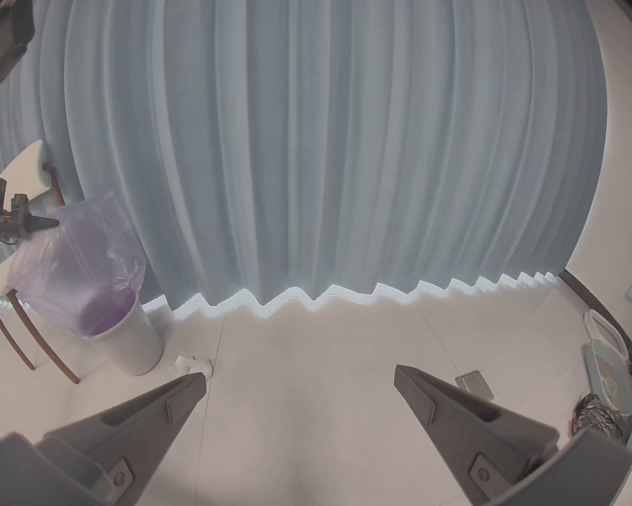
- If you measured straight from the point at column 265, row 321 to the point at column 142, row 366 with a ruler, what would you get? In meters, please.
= 0.439
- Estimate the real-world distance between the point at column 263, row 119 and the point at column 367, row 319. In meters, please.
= 0.711
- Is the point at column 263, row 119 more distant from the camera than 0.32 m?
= Yes.
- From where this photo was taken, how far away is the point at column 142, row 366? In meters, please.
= 0.449
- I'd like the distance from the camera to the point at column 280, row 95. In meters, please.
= 0.460
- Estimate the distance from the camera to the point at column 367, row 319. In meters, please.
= 0.729
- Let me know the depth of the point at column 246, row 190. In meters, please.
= 0.552
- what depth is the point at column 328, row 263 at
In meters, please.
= 0.741
